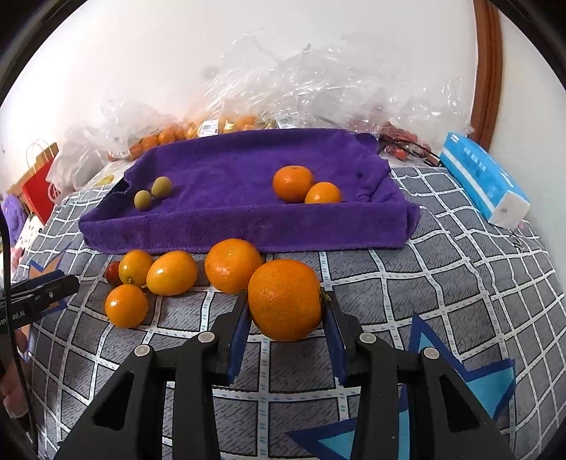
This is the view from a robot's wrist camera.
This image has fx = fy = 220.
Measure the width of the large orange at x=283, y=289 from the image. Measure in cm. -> Around 3.4cm across.
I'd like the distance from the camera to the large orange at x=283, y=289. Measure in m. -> Roughly 0.096m from the viewpoint.
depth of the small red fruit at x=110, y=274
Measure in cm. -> That's 14.1cm.
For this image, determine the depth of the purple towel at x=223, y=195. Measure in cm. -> 22.9cm.
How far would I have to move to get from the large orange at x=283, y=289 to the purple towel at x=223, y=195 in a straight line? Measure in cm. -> 16.7cm
